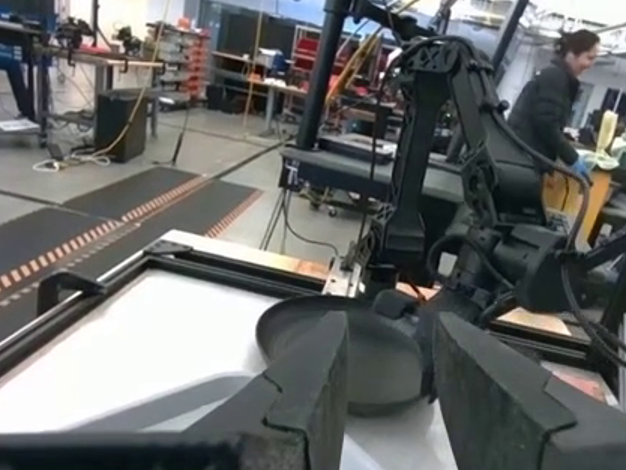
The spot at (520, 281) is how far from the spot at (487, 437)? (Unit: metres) 0.41 metres
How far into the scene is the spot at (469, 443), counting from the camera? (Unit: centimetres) 8 centimetres
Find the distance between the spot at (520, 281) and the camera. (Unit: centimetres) 45 centimetres
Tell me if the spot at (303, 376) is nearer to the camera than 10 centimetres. Yes
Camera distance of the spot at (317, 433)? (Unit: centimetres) 6 centimetres
